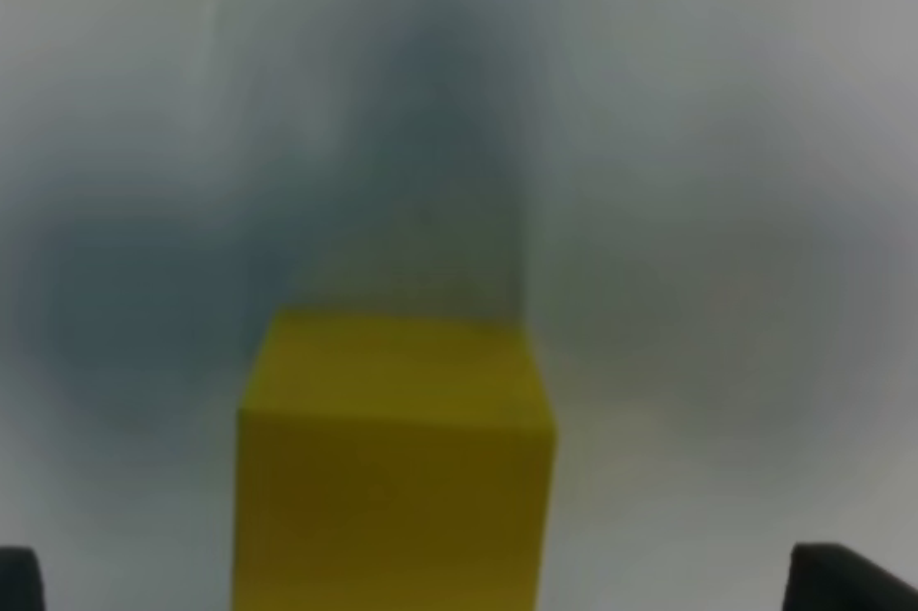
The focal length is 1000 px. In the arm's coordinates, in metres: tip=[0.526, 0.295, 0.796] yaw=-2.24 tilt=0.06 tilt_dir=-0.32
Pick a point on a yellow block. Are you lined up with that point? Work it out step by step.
Yellow block: pixel (396, 437)
Spot straight below the gripper: (426, 568)
Offset right in the picture ≈ -0.004 m
Offset up in the picture ≈ 0.018 m
Picture right, in the arm's axes = (cos(yaw), sin(yaw)) = (cos(-2.24), sin(-2.24)) = (-0.620, -0.784)
Picture up, in the arm's axes = (-sin(yaw), cos(yaw)) = (0.784, -0.620)
Move = offset right × picture right + offset up × picture up = -0.004 × (-0.620, -0.784) + 0.018 × (0.784, -0.620) = (0.017, -0.008) m
New position = tip + move = (0.526, 0.295) + (0.017, -0.008) = (0.543, 0.287) m
Distance to move = √(0.017² + (-0.008)²) = 0.019 m
Lined up (within 0.02 m)? 0.019 < 0.02, so yes
